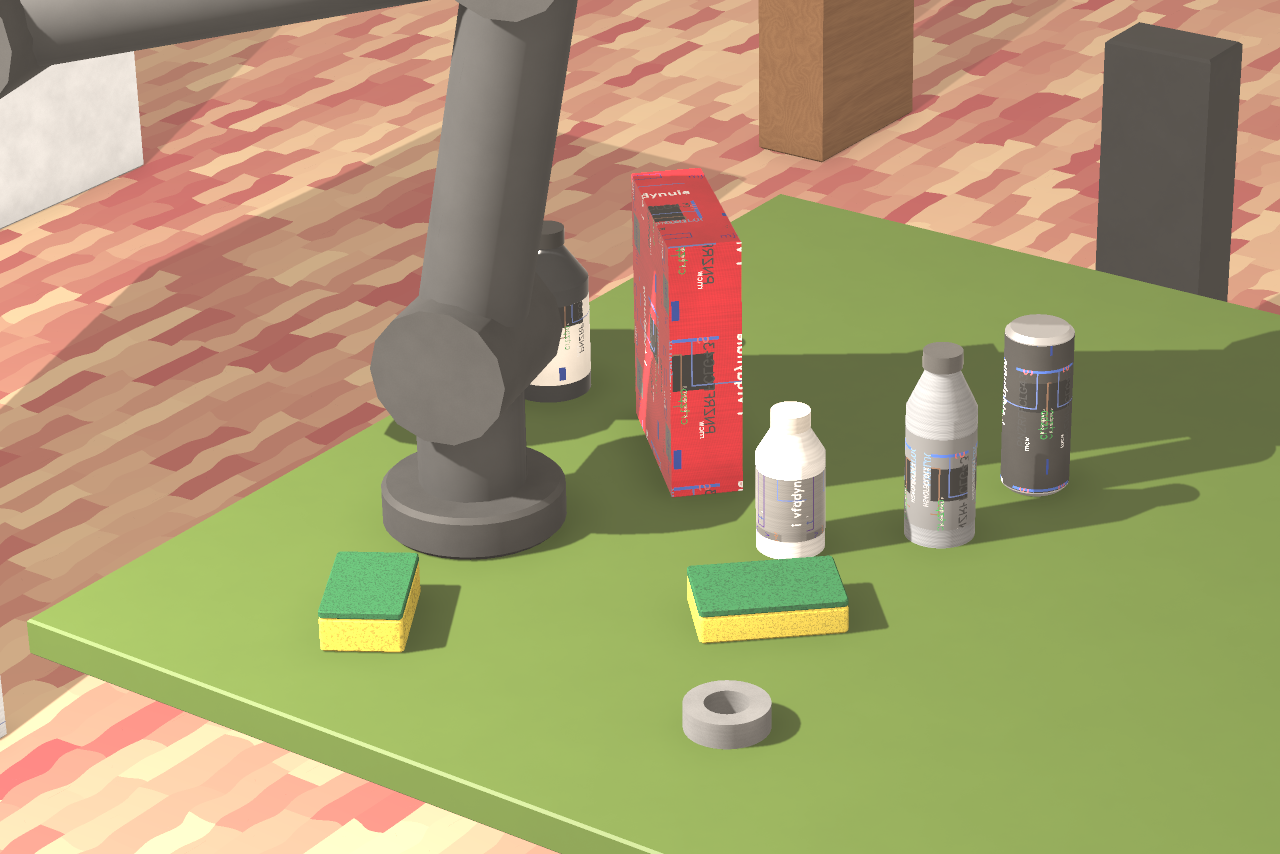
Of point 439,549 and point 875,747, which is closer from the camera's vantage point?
point 875,747

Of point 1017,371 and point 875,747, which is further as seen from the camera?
point 1017,371

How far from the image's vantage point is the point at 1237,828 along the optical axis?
224.7 cm

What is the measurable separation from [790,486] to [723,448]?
0.412 feet

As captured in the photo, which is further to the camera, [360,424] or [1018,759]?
[360,424]

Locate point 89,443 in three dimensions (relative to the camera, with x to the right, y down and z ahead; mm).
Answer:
(-747, 22, 4709)

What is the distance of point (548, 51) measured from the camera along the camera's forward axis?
244.8 cm

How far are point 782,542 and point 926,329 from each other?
44.0 centimetres

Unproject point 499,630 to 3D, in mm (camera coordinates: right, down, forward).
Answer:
(-101, 147, 2503)

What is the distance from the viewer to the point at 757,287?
3.06 meters

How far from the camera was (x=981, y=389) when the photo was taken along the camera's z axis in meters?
2.86

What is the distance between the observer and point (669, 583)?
2563 millimetres

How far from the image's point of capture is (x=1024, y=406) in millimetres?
2646

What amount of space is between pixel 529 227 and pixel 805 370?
0.45 m

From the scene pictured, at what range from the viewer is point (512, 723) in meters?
2.38

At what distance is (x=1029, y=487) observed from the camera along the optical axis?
2674 mm

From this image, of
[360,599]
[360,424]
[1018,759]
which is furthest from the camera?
[360,424]

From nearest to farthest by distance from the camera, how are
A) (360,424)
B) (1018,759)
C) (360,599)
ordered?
(1018,759), (360,599), (360,424)

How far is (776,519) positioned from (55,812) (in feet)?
5.00

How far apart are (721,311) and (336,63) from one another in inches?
139.31

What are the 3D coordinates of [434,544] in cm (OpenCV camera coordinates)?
(-15.4, 8.8, 259.9)

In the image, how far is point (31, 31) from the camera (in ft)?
8.12

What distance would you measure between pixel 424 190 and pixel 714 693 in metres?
3.22
